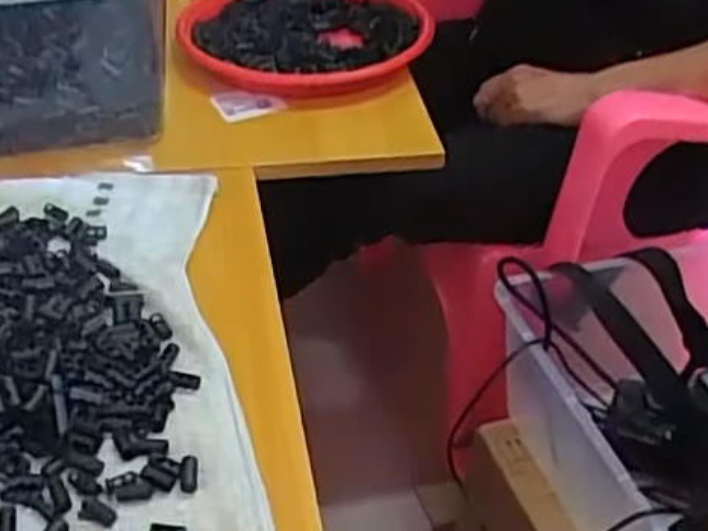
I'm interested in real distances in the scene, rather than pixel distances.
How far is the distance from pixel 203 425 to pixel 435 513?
59.6 cm

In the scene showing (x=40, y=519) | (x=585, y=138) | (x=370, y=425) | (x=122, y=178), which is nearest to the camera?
(x=40, y=519)

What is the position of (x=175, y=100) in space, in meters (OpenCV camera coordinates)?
(-0.148, -0.136, 0.735)

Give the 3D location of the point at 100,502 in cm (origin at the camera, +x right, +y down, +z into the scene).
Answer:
(-13.0, 12.2, 45.7)

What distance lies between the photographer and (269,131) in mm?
799

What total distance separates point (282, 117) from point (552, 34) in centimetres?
31.2

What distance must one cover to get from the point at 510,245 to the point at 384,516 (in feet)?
1.17

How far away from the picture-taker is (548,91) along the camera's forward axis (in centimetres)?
89.7

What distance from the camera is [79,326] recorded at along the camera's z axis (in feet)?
1.80

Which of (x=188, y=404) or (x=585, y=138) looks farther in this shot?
(x=585, y=138)

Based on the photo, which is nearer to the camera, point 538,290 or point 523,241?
point 538,290

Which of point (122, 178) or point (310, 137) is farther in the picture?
point (310, 137)

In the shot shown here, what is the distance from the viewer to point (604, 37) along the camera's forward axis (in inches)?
35.61

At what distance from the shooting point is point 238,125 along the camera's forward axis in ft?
2.57

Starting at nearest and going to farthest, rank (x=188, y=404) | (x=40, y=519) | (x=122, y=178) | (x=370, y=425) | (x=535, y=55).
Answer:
1. (x=40, y=519)
2. (x=188, y=404)
3. (x=122, y=178)
4. (x=535, y=55)
5. (x=370, y=425)

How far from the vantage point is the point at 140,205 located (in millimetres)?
658

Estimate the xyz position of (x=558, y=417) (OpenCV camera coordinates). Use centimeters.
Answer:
(18.1, 13.5, 81.2)

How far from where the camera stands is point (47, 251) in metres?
0.61

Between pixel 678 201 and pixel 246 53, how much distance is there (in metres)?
0.45

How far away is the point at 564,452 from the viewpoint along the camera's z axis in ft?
2.66

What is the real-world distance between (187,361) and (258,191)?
242mm

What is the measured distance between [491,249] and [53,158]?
444mm

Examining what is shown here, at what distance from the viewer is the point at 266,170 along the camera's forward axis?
71.5 centimetres
